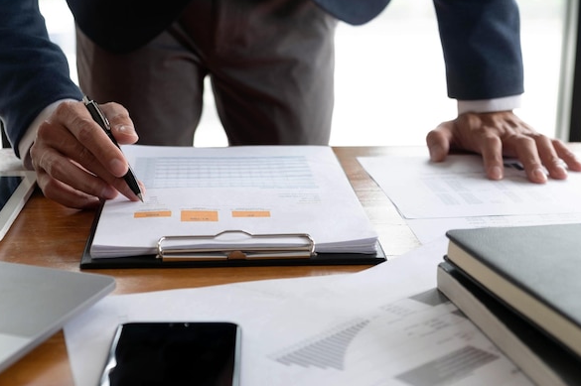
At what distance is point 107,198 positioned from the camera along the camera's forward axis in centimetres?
79

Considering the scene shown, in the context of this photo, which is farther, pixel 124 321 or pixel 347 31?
pixel 347 31

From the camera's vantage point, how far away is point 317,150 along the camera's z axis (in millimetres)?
1013

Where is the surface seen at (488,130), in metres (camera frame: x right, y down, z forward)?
(0.32, -0.10, 1.06)

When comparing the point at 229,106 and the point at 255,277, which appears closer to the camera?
the point at 255,277

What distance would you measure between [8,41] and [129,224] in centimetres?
47

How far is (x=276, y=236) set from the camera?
0.69 meters

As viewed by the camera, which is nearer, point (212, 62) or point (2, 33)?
point (2, 33)

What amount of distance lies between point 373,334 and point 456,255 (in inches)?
4.1

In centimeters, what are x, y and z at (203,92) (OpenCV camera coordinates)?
(-19, -22, 142)

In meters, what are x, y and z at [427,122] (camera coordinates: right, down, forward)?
(0.62, -0.32, 2.98)

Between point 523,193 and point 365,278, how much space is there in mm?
357

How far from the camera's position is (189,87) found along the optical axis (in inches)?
53.7

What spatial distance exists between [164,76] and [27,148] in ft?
1.46

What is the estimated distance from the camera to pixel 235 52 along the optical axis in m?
1.32

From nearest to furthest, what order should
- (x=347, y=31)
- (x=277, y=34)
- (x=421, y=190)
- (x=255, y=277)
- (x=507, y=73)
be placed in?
(x=255, y=277) → (x=421, y=190) → (x=507, y=73) → (x=277, y=34) → (x=347, y=31)

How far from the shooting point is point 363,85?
292 cm

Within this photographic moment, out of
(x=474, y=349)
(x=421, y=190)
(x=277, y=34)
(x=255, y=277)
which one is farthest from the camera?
(x=277, y=34)

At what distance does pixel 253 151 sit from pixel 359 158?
6.8 inches

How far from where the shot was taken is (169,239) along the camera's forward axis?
2.23ft

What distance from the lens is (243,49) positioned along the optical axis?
1329mm

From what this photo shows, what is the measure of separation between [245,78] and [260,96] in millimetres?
53

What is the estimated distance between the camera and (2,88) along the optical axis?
3.27 feet
